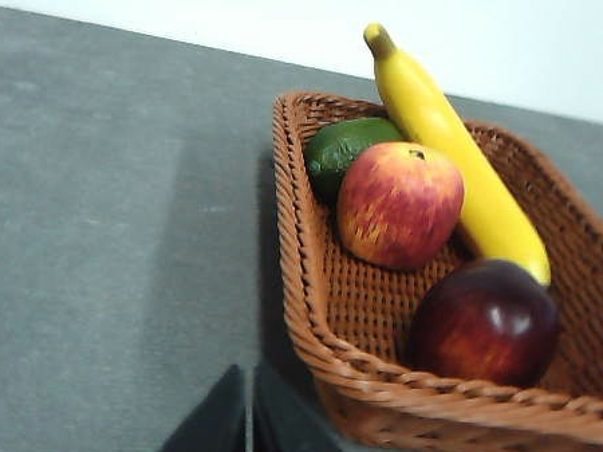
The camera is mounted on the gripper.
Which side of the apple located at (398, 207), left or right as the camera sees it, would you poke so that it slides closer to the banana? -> Left.
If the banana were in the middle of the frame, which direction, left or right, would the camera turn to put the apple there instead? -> Left.
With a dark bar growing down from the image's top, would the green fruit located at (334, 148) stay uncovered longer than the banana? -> No.
